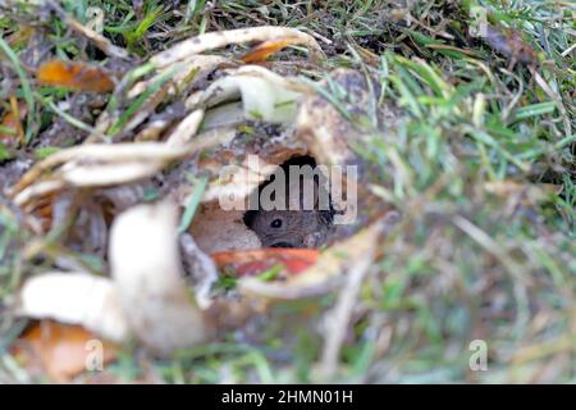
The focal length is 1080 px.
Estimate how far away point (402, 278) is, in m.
0.29
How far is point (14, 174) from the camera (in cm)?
33.2
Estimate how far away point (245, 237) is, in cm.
36.6
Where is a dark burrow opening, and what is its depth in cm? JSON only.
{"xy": [292, 206], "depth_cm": 38.6}
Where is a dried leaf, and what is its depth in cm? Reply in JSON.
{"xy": [234, 39], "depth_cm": 35.6}
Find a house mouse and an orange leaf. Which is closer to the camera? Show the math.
House mouse: at (291, 221), depth ≈ 40.5 cm
Orange leaf: at (266, 260), depth ≈ 32.6 cm
Compare the depths: 32.6 < 40.5
Closer: orange leaf
